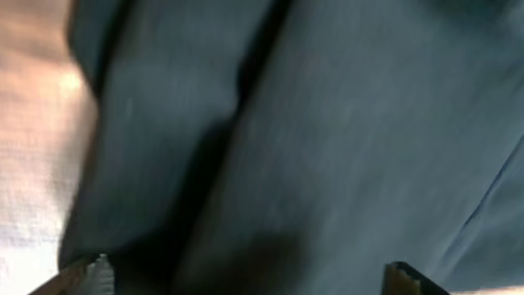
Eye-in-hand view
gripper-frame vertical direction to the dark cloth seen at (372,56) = up
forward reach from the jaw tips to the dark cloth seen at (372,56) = 2.3 inches
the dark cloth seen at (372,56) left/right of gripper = right
